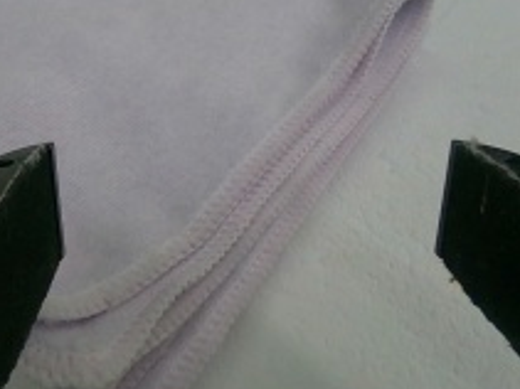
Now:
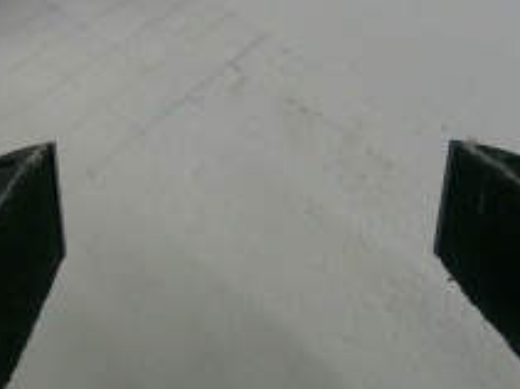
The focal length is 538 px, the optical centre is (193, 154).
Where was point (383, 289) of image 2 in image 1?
[318, 243]
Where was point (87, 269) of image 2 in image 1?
hidden
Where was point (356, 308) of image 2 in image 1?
[292, 261]
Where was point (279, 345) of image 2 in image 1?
[220, 295]
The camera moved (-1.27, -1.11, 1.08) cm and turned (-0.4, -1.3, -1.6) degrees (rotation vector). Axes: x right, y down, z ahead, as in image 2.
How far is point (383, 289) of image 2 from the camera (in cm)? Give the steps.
Same point in image 1: (318, 243)
Lens distortion: small
With the camera's turn undone = (318, 243) rotated by (0.4, 1.3, 1.6) degrees = (328, 243)
Disparity in x = 328 − 383 = -55 px
Pixels from centre = 328 − 193 = 135 px
Depth = (focal length × move right − pixels from centre × move ahead) ÷ disparity = (538 × (-1.27) − 135 × 1.08) ÷ (-55) = (-683.26 − 145.8) ÷ (-55) = -829.06 ÷ (-55) = 15.1 cm
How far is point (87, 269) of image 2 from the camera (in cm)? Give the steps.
Same point in image 1: hidden, so can't triangulate
Depth by eye ≈ 15.2 cm
